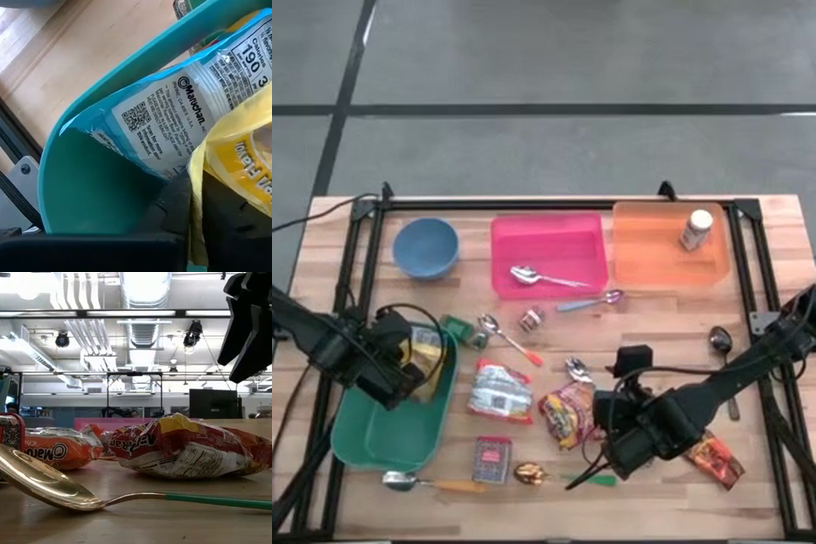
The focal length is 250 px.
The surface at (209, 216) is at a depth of 0.08 m.
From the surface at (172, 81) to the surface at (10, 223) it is 0.22 m.
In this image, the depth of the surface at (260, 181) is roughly 0.10 m.
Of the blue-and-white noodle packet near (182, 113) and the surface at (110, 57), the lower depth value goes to the blue-and-white noodle packet near (182, 113).
